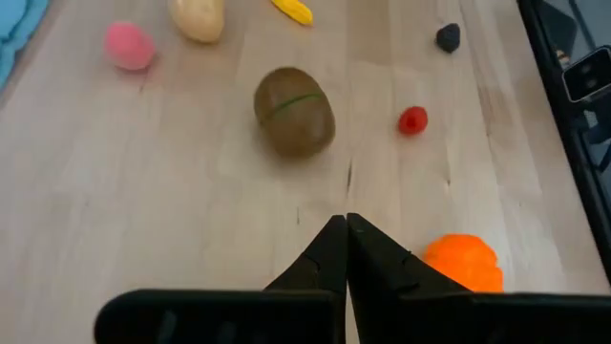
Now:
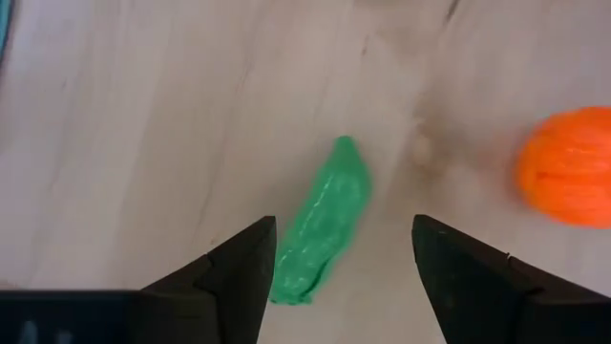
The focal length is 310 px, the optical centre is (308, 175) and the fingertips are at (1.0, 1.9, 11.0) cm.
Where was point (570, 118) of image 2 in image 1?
[441, 244]
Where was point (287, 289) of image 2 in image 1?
out of view
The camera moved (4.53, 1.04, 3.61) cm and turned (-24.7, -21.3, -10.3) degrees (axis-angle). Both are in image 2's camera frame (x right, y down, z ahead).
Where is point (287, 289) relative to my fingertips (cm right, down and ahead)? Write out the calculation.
Match in image 1: out of view, so can't triangulate
Depth by eye ≈ 14.7 cm
Right of the camera = (x − centre x) × depth / focal length = (287 − 308) × 14.7 / 310 = -1.0 cm
Down from the camera = (y − centre y) × depth / focal length = (289 − 175) × 14.7 / 310 = 5.4 cm
Offset = (right, down, depth) − fingertips = (-1.0, 5.4, 14.7) − (1.0, 1.9, 11.0) = (-2.0, 3.5, 3.7) cm
Between the fingers? no
